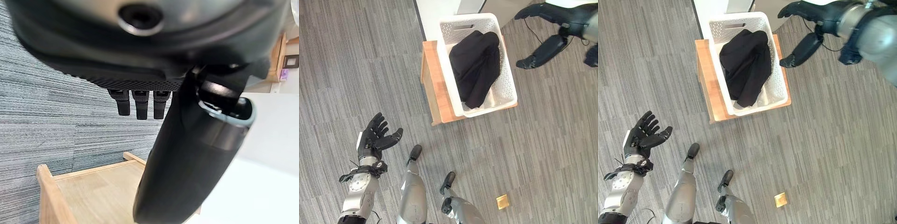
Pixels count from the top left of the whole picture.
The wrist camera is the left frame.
does the spot at pixel (49, 34) sit further than 10cm away from the lens
True or false? False
Give the depth of the spot at pixel (126, 201) relative to the camera. (Unit: cm) No need to be exact. 37cm
Find the distance between the spot at pixel (166, 180) and the camera. (Unit: cm) No need to be exact. 8cm
Estimate the distance from the camera to the spot at pixel (80, 60). (Unit: cm) No need to be exact. 6cm
